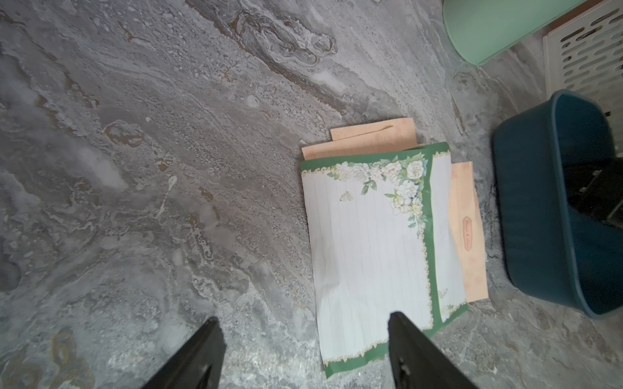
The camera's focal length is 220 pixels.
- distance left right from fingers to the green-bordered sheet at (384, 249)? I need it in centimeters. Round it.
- 7 cm to the right to line up with the green-bordered sheet at (384, 249).
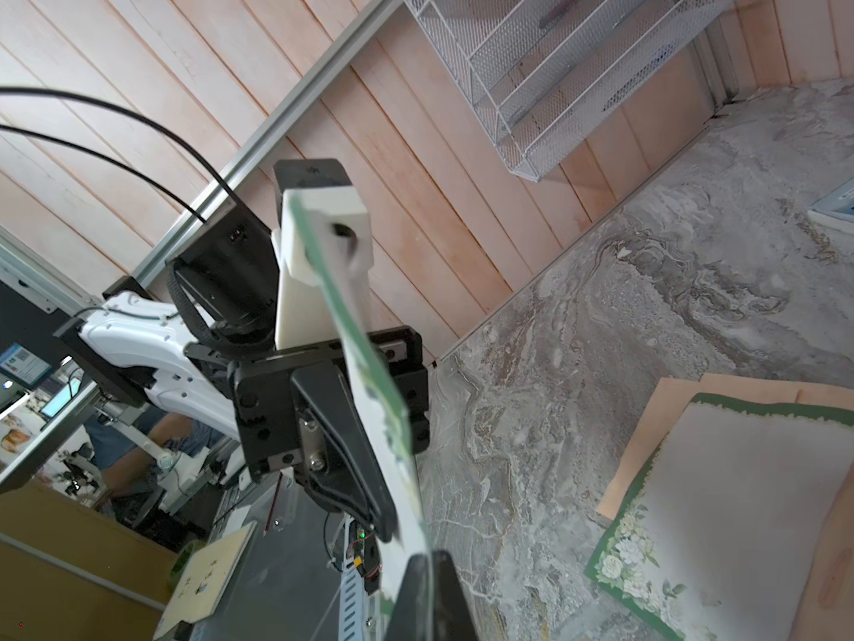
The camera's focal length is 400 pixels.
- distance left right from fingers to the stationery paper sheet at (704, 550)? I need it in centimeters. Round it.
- 18 cm to the right to line up with the stationery paper sheet at (704, 550).
